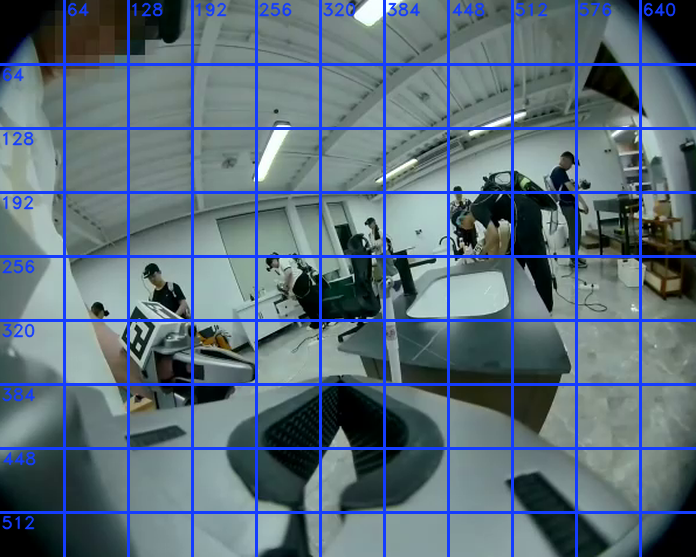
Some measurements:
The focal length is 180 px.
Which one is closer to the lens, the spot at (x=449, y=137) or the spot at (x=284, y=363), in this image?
The spot at (x=284, y=363)
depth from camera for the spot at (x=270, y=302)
Around 2.86 meters
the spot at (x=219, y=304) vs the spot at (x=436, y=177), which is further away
The spot at (x=436, y=177)
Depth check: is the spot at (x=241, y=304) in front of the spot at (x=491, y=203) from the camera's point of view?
Nope
